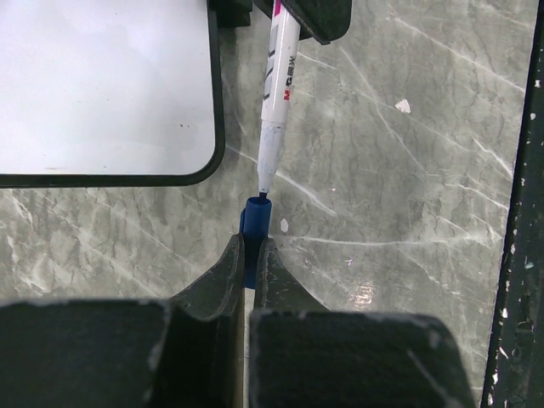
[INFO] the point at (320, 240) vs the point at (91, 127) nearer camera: point at (91, 127)
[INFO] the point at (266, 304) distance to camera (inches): 3
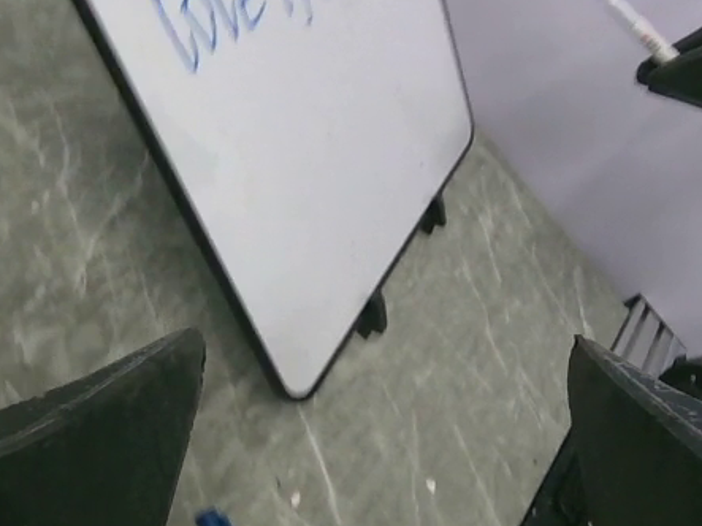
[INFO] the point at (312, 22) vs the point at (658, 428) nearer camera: point at (658, 428)
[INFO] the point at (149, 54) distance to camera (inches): 11
